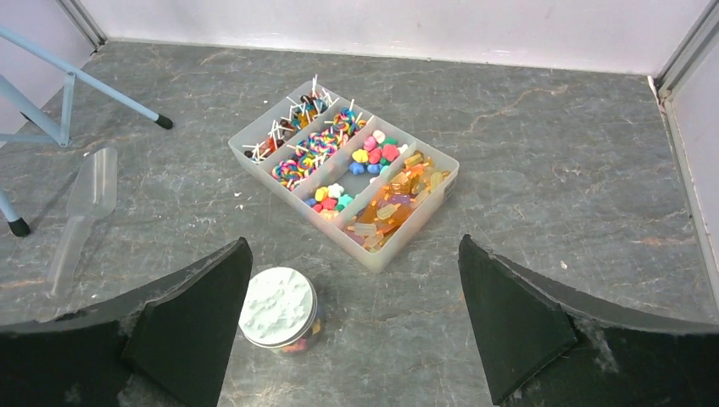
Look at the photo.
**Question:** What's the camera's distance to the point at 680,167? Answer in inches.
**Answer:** around 19.7 in

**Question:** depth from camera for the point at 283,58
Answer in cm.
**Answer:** around 72.6 cm

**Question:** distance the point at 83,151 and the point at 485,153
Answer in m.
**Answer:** around 0.681 m

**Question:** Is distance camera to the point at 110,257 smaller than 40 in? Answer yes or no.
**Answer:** yes

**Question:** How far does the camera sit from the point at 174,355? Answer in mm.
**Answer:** around 86 mm

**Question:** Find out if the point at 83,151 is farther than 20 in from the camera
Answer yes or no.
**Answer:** yes

